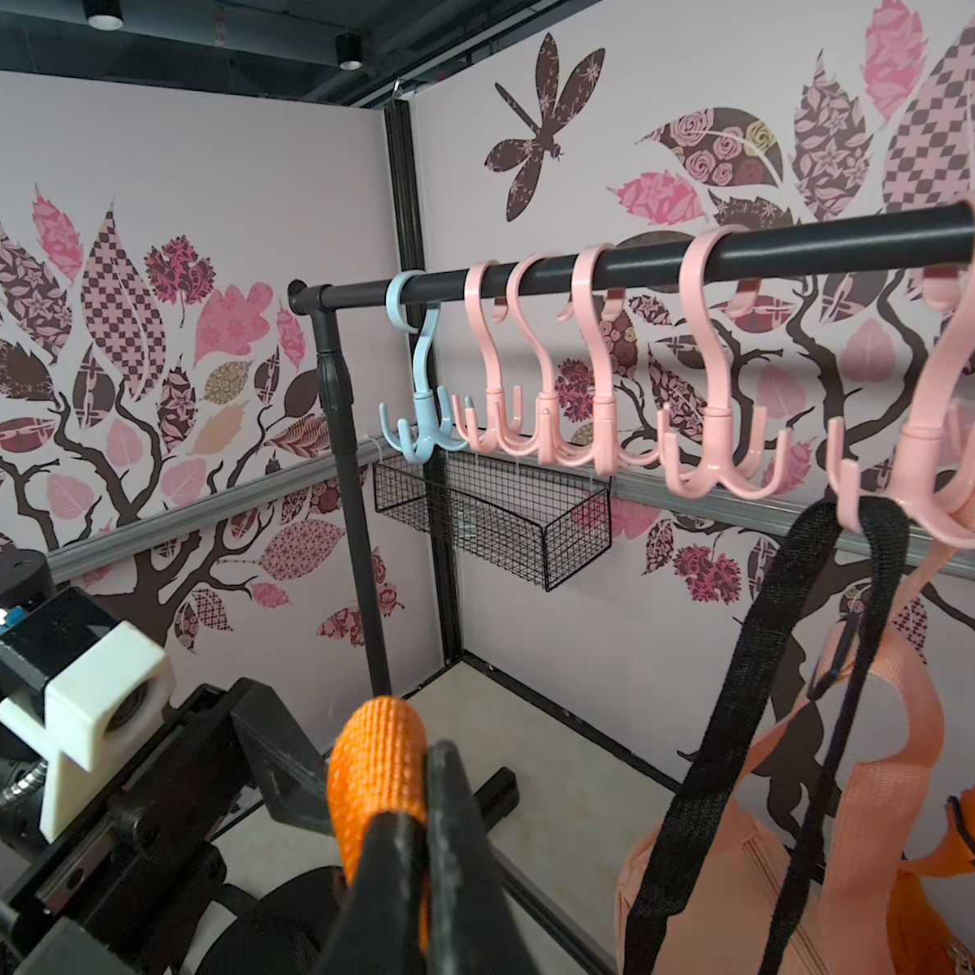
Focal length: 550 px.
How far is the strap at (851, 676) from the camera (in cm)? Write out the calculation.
Actual size ≈ 17.5 cm
Opposite edges: (799, 922), (889, 500)
Size in pixels = √((889 − 799)² + (922 − 500)²) = 431 px
Depth = focal length × actual size / size in pixels = 550 × 17.5 / 431 = 22.3 cm
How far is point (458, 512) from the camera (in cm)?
101.1
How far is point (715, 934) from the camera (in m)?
0.394
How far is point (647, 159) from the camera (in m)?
0.619
